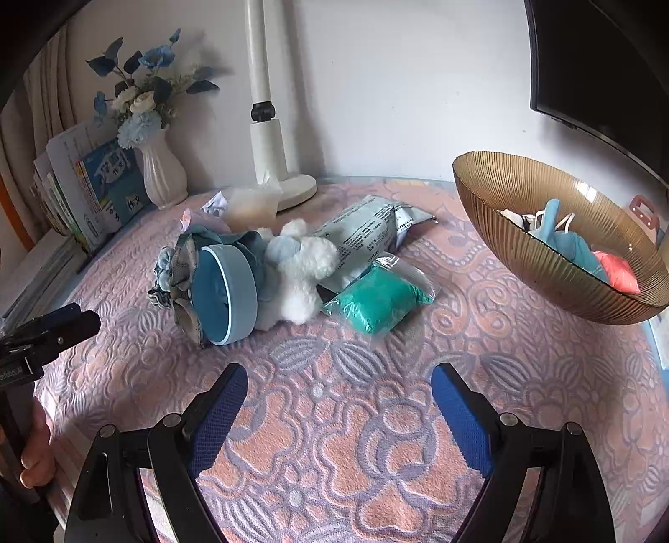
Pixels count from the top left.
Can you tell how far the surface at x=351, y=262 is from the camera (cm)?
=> approximately 19.5 cm
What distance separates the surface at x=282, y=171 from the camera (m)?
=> approximately 0.354 m
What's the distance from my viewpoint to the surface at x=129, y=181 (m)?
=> approximately 0.424 m
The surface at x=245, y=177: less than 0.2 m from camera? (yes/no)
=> no
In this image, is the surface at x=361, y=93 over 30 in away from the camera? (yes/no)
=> no
